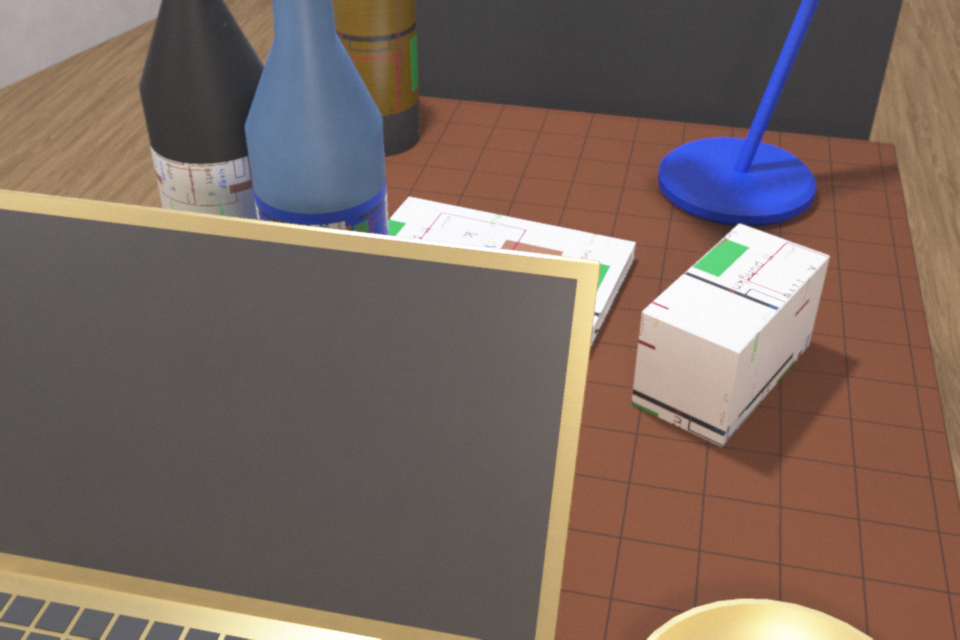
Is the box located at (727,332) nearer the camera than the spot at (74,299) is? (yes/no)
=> No.
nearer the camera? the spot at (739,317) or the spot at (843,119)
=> spot at (739,317)
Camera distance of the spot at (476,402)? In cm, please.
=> 50.8
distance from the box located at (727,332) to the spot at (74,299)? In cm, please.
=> 36.0
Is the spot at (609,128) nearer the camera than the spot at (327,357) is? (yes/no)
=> No.
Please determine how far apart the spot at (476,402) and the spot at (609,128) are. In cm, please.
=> 55.6
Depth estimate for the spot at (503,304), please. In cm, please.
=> 50.0
